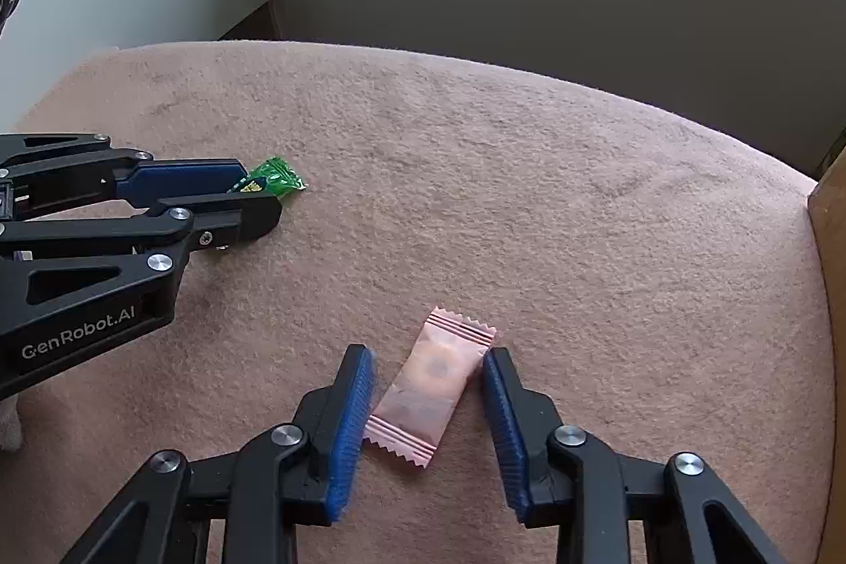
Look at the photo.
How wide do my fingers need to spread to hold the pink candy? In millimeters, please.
20 millimeters
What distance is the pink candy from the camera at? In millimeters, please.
116 millimeters
